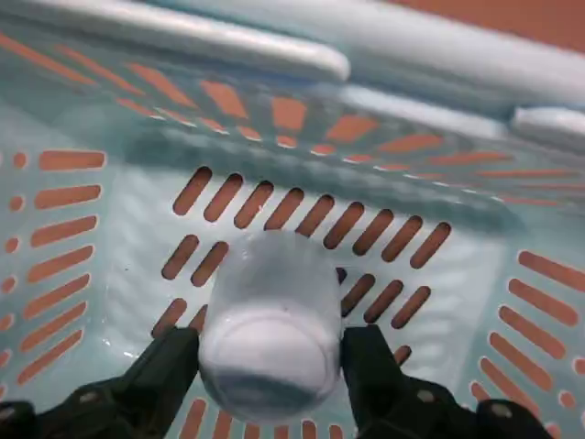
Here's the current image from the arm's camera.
Is the pale-blue cylindrical plastic cup at <267, 334> nearer the camera than the light-blue slotted plastic basket at <82, 230>, or is it the reverse?
Answer:
the pale-blue cylindrical plastic cup
Depth of the spot at pixel <147, 263> from the viewer?
Answer:
about 21.5 centimetres
Find the distance between the spot at pixel <51, 416> and the camera.
Answer:
about 8.6 centimetres
ok so the spot at pixel <88, 72> and the spot at pixel <70, 43>, which one is further away from the camera in this shot
Answer:
the spot at pixel <88, 72>
Give me the depth of the spot at pixel <405, 201>.
Answer:
about 21.0 centimetres
